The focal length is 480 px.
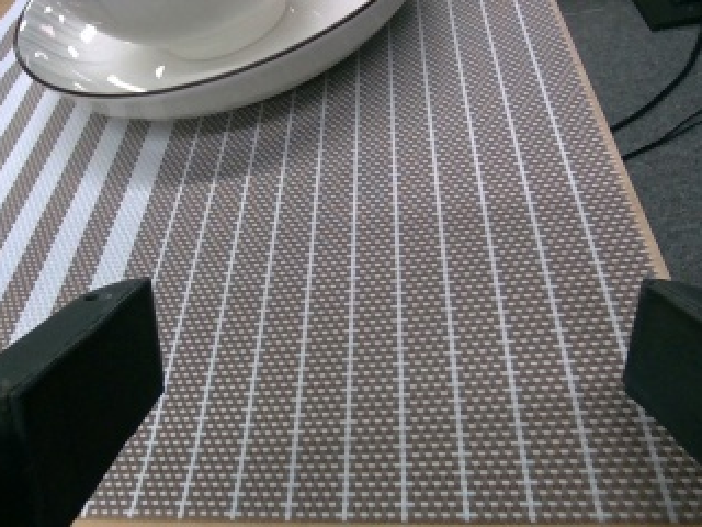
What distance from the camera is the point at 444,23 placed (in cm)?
19.4

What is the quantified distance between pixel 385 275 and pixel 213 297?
0.169 feet

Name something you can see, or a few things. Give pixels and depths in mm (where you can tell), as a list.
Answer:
- placemat (382, 330): 125 mm
- plate (220, 75)

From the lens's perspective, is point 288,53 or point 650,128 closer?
point 288,53

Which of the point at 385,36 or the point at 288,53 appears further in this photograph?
the point at 385,36

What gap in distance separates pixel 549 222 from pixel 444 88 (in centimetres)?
6.9

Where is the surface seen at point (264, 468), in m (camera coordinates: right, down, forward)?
(-0.020, 0.048, 0.112)

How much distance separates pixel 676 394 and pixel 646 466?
0.029 metres

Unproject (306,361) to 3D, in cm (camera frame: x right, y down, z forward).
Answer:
(-1.2, 2.5, 12.5)

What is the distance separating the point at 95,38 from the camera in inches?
8.87

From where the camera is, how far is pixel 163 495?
114mm

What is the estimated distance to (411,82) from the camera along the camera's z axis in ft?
0.582

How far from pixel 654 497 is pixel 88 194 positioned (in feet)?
0.648

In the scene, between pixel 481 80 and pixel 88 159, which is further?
pixel 88 159

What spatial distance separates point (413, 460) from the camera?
106 mm

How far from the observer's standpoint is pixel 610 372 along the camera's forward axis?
107mm

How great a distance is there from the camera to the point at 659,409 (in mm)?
80

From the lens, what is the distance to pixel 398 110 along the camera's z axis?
170mm
